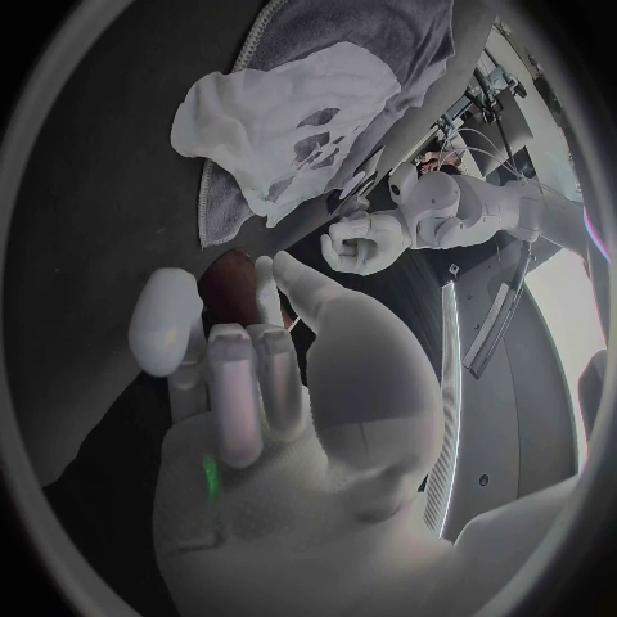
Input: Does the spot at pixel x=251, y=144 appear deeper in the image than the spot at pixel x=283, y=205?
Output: no
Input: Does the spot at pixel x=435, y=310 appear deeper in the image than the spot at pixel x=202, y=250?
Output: yes
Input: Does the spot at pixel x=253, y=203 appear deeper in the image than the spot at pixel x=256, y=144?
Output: yes
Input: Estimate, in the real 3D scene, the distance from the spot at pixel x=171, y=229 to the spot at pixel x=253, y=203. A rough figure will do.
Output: Best guess: 8 centimeters.
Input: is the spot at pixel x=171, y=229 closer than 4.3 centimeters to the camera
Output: no
